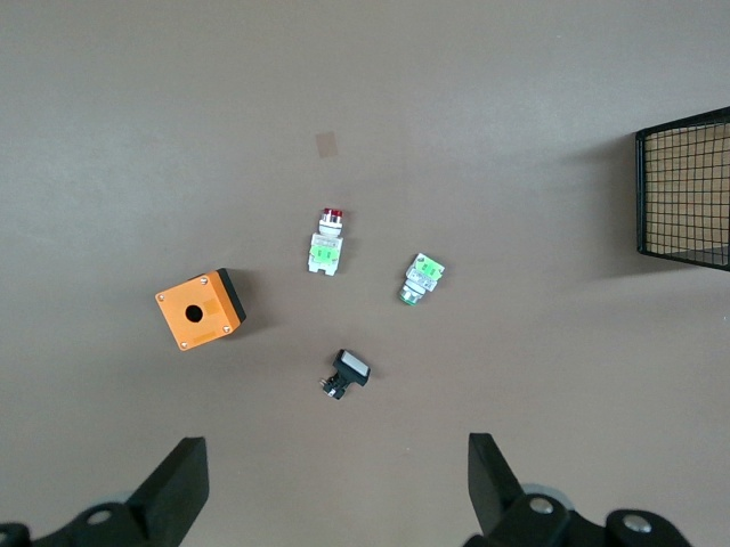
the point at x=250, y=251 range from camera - 58 centimetres
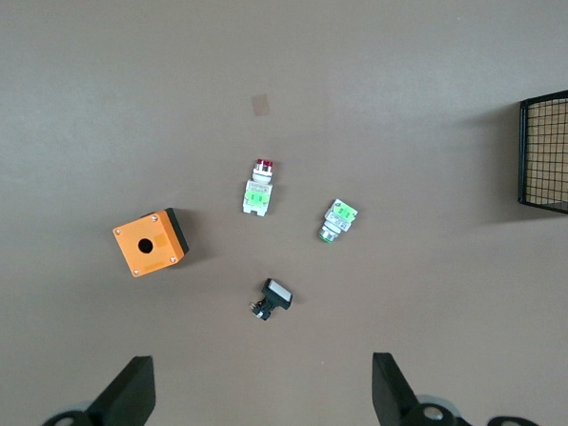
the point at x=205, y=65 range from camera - 55 centimetres
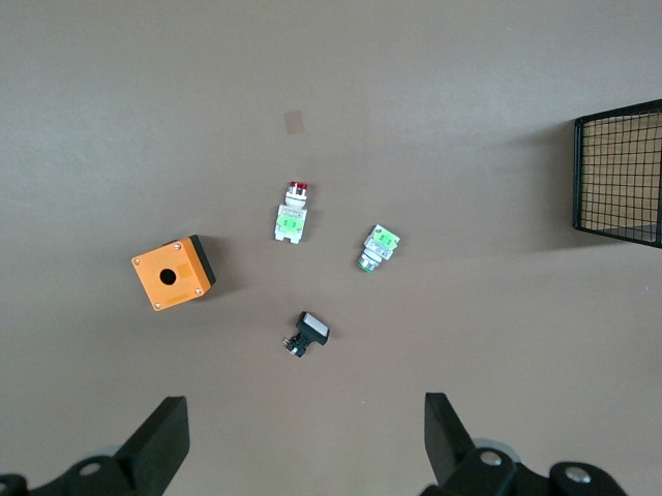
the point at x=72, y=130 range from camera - 54 centimetres
